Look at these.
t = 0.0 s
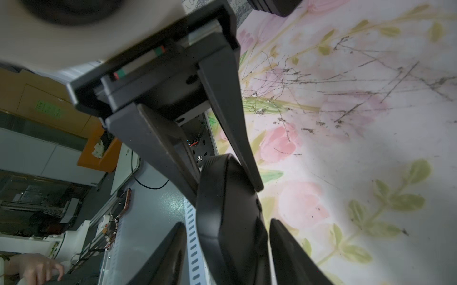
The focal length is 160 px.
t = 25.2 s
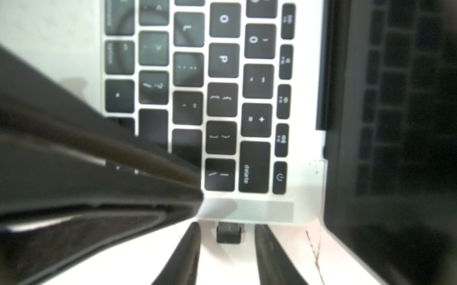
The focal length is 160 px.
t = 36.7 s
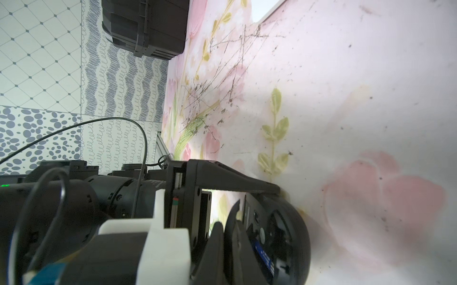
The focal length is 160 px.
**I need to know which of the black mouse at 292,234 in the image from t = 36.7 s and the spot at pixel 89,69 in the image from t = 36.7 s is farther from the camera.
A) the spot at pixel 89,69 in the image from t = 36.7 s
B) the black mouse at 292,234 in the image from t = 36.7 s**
A) the spot at pixel 89,69 in the image from t = 36.7 s

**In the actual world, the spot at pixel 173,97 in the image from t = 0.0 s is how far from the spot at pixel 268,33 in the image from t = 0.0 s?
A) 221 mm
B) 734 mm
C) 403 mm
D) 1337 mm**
C) 403 mm

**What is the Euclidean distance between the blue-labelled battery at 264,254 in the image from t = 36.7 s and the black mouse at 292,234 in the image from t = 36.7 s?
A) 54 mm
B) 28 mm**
B) 28 mm

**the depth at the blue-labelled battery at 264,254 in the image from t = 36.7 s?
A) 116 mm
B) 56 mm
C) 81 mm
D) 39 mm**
A) 116 mm

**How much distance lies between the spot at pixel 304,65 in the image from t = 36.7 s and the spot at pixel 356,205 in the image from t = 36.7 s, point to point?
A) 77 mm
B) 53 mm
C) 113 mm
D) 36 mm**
C) 113 mm

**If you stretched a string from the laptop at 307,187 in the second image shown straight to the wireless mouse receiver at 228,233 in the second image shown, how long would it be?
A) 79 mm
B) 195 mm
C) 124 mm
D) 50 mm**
D) 50 mm

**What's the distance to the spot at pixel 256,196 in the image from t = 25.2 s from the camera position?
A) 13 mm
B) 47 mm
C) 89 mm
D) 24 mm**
C) 89 mm

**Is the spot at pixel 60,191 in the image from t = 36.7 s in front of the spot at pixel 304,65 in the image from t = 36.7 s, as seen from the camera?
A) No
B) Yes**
B) Yes

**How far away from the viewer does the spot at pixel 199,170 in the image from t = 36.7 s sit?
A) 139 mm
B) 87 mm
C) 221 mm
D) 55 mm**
A) 139 mm

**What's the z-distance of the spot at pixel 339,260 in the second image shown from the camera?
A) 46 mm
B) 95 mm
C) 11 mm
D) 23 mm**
B) 95 mm

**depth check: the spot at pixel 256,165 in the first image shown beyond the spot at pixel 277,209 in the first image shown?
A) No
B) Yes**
A) No

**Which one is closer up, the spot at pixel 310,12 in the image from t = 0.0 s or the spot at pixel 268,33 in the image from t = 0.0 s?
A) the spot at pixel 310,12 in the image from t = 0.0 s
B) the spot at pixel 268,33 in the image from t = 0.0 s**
A) the spot at pixel 310,12 in the image from t = 0.0 s

